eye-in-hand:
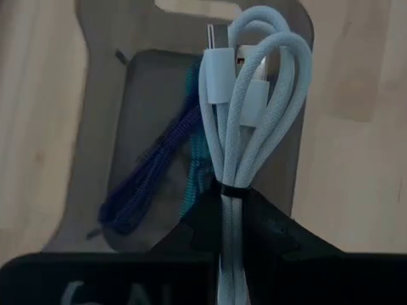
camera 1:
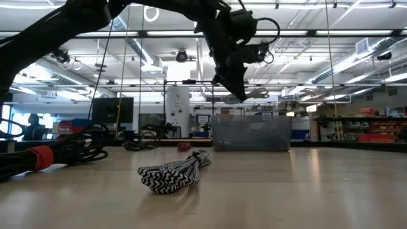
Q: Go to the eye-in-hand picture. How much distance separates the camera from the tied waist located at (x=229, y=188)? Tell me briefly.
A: It's about 9.2 cm away.
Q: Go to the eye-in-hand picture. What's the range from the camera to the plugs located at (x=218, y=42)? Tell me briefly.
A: Its depth is about 9.9 cm.
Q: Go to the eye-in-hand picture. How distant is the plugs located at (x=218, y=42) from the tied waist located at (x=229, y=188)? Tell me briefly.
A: Close to 5.2 cm.
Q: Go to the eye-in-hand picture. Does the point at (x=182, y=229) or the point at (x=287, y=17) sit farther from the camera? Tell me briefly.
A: Farther: the point at (x=287, y=17)
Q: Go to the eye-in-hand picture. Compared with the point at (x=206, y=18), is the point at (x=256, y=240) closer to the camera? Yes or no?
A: yes
